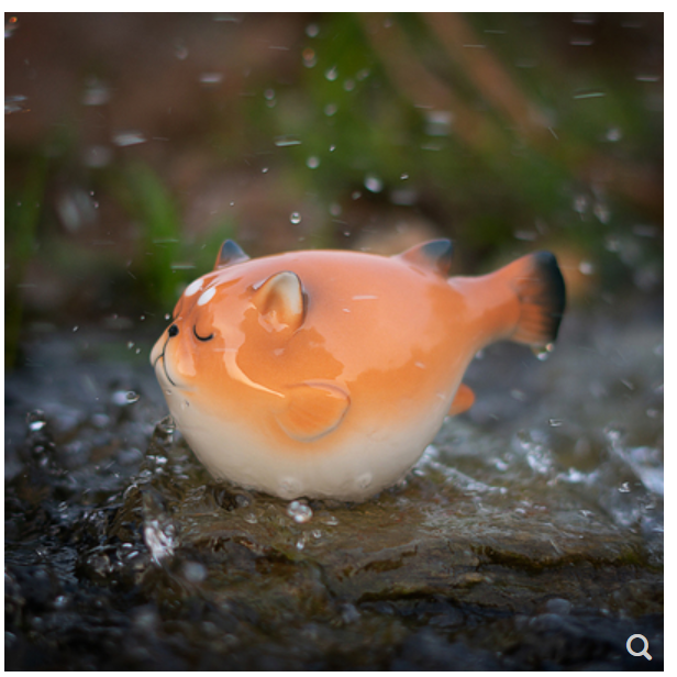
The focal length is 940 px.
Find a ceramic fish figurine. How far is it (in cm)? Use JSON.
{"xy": [339, 358], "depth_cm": 22.5}
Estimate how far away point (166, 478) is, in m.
0.250
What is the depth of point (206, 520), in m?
0.234
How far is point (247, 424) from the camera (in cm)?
22.7
